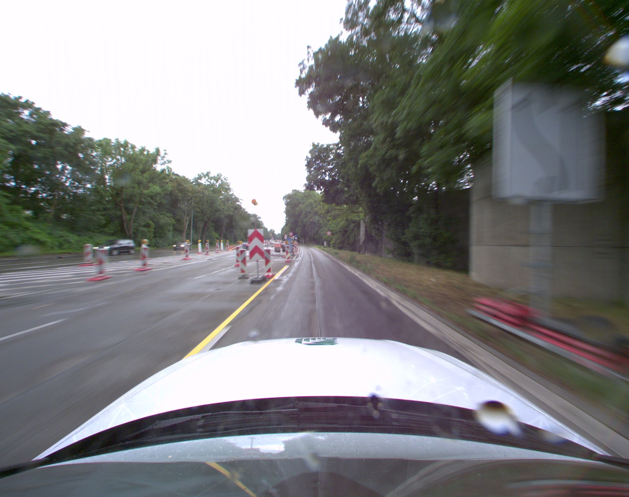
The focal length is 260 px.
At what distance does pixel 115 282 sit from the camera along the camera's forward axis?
31.9 ft

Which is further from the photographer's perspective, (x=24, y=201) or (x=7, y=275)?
(x=24, y=201)

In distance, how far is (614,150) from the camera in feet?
18.6

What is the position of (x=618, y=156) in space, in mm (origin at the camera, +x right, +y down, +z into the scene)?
(6675, -2000, 5616)

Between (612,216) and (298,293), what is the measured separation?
7621mm

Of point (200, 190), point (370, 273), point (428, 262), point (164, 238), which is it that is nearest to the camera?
point (370, 273)

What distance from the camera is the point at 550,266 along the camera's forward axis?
6.42 metres

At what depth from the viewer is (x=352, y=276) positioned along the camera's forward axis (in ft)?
36.8

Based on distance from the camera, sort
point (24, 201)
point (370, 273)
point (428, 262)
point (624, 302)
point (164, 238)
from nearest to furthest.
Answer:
point (624, 302) → point (370, 273) → point (428, 262) → point (24, 201) → point (164, 238)

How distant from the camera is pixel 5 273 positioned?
11586 millimetres

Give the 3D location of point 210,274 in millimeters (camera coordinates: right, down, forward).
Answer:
(-4988, 1216, 12320)

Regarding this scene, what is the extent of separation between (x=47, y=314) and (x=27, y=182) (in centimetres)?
3119

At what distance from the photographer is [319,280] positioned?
10.2m

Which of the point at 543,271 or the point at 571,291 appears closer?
the point at 571,291

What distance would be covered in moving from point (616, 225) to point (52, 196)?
43.3 m

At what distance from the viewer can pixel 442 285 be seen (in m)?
7.80

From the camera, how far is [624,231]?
5586 millimetres

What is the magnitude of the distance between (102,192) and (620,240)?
40.5 meters

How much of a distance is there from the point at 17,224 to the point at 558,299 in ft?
121

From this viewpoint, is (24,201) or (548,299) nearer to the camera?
(548,299)

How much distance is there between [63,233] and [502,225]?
3650cm

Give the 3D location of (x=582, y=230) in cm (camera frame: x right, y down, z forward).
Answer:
(623, -43, 599)

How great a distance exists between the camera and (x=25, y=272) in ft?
39.7
